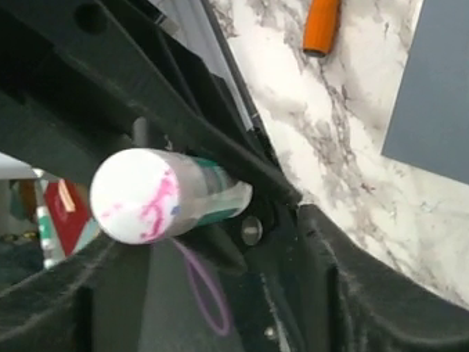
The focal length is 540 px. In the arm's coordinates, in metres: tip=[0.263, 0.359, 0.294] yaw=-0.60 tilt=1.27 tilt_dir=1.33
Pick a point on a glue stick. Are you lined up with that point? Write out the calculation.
Glue stick: at (151, 194)
Going straight down, the gripper lands at: (225, 213)
Error right in the picture ≈ 0.022 m, after correcting for the viewing angle (in raw pixels, the point is left of the landing spot)
Error up in the picture ≈ -0.001 m
Picture right, in the arm's axes = (cos(yaw), sin(yaw)) = (cos(-0.60), sin(-0.60)) = (0.825, -0.565)
Picture up, in the arm's axes = (-sin(yaw), cos(yaw)) = (0.565, 0.825)
Move = error right · picture right + error up · picture up = 0.022 · (0.825, -0.565) + (-0.001) · (0.565, 0.825) = (0.018, -0.013) m
New position = tip + move = (0.263, 0.359) + (0.018, -0.013) = (0.281, 0.346) m
Length of the move = √(0.018² + (-0.013)²) = 0.022 m
Lined up (within 0.02 m)? 0.022 ≥ 0.02, so no
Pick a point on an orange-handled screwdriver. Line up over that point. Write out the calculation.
Orange-handled screwdriver: at (323, 17)
Going straight down, the gripper lands at: (225, 213)
Error right in the picture ≈ -0.181 m, after correcting for the viewing angle (in raw pixels, the point is right of the landing spot)
Error up in the picture ≈ 0.209 m
Picture right, in the arm's axes = (cos(yaw), sin(yaw)) = (cos(-0.60), sin(-0.60)) = (0.825, -0.565)
Picture up, in the arm's axes = (-sin(yaw), cos(yaw)) = (0.565, 0.825)
Move = error right · picture right + error up · picture up = -0.181 · (0.825, -0.565) + 0.209 · (0.565, 0.825) = (-0.031, 0.275) m
New position = tip + move = (0.263, 0.359) + (-0.031, 0.275) = (0.232, 0.634) m
Length of the move = √((-0.031)² + 0.275²) = 0.277 m
Lined up already (within 0.02 m)? 0.277 ≥ 0.02, so no
